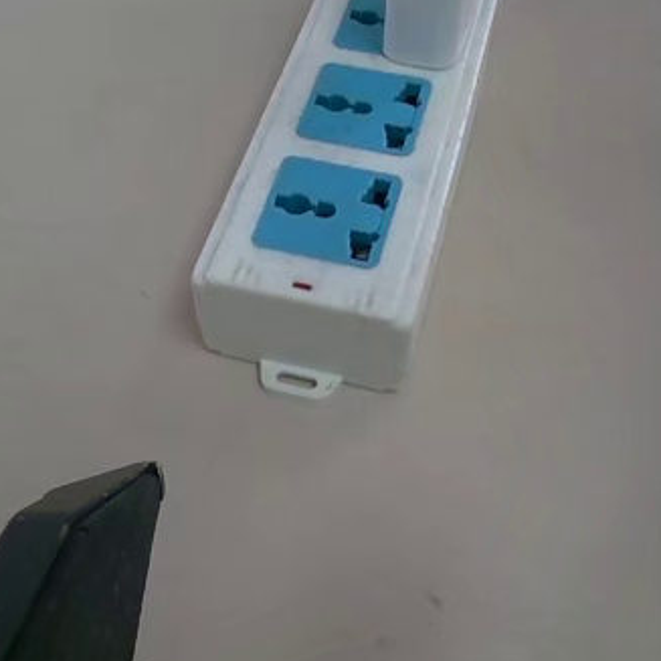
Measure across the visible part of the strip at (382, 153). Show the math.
Actual size ≈ 5.4 cm
Endpoints: (259, 122), (457, 172)
Size in the image = √((457 - 259)² + (172 - 122)²) = 204 px
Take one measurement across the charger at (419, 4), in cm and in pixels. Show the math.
Actual size ≈ 2.1 cm
Endpoints: (386, 3), (465, 7)
Size in the image = √((465 - 386)² + (7 - 3)²) = 79 px
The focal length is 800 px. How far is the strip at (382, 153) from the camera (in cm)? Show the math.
Distance from the camera = focal length · actual size / size in the image = 800 · 5.4 / 204 = 21.2 cm
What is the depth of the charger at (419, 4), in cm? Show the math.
Distance from the camera = focal length · actual size / size in the image = 800 · 2.1 / 79 = 21.3 cm
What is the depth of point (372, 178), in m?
0.202
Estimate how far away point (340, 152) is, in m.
0.208
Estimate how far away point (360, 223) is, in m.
0.196
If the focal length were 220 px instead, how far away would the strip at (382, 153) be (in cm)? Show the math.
Distance from the camera = focal length · actual size / size in the image = 220 · 5.4 / 204 = 5.8 cm
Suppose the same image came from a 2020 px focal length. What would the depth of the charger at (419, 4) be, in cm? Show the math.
Distance from the camera = focal length · actual size / size in the image = 2020 · 2.1 / 79 = 53.7 cm
